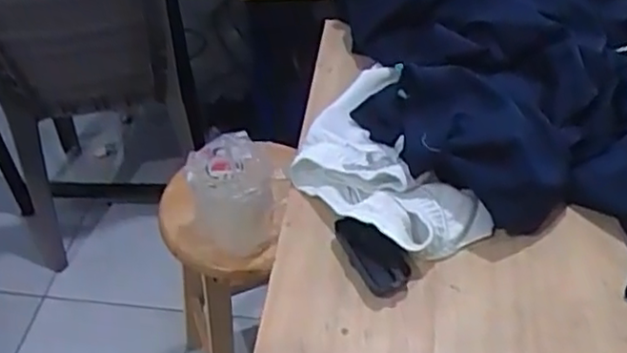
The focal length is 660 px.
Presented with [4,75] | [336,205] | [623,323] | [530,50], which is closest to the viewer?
[623,323]

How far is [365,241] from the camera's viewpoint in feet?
2.56

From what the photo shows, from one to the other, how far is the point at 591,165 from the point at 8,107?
4.558 ft

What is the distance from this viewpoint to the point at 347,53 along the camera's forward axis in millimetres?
1118

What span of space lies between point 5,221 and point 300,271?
1.60 m

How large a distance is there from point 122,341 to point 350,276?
1138 millimetres

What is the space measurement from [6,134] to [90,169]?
2.058 feet

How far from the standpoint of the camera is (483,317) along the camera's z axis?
71.2 cm

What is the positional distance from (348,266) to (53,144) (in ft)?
5.70

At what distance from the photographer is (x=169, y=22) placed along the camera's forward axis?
140.6 centimetres

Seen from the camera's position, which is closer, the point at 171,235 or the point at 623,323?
the point at 623,323

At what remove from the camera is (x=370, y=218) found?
2.534 feet

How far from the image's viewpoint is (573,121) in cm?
86.8

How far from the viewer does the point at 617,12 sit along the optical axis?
1021mm

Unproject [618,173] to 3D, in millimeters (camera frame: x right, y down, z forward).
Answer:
(366, -4, 797)

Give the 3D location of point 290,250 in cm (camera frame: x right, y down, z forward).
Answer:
(-2.8, 9.0, 80.8)

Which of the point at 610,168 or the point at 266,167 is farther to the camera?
the point at 266,167

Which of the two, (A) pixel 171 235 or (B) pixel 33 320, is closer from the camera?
(A) pixel 171 235

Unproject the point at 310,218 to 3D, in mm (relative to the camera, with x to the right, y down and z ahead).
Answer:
(-4, 53, 834)

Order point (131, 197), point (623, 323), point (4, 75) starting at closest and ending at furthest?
point (623, 323), point (4, 75), point (131, 197)

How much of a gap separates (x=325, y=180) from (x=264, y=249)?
0.812ft

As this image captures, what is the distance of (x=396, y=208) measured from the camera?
0.79 meters

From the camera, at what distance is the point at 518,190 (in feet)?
2.47
